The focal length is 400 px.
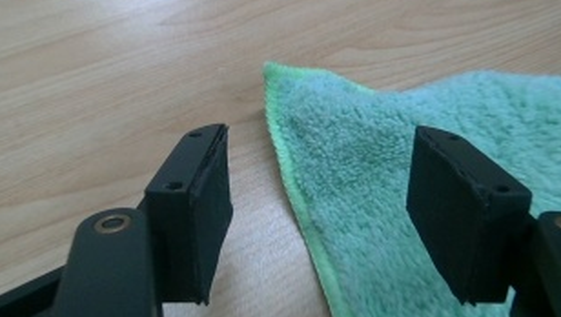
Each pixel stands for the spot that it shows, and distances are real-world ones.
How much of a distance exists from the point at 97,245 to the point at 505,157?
15.0 cm

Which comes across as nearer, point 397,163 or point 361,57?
point 397,163

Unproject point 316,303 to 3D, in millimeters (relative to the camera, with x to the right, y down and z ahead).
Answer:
(12, 47, 128)

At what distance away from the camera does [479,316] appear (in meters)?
0.109

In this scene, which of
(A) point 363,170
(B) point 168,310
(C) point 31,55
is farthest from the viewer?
(C) point 31,55

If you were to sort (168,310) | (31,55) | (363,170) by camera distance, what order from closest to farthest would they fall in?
(168,310)
(363,170)
(31,55)

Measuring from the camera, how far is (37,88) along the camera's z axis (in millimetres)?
161

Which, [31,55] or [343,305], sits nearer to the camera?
[343,305]

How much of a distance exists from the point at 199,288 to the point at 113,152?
0.086m

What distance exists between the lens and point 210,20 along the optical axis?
0.188m

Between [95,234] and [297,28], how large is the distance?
0.147m

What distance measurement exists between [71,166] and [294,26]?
0.116 m

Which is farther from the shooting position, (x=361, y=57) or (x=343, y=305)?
(x=361, y=57)

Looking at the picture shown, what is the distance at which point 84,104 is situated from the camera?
159 millimetres

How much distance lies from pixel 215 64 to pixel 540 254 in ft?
0.469

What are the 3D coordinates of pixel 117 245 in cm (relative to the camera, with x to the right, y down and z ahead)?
(-2.8, 1.5, 6.9)

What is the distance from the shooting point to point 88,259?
6.5 cm

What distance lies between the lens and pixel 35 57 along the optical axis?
0.169 metres

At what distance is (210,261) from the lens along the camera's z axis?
89 millimetres

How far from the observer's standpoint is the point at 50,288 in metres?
0.071

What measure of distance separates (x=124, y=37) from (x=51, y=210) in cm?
8.3

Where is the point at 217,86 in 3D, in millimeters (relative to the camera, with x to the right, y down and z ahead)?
(-26, -30, 169)

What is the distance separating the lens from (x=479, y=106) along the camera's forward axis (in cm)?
16.6
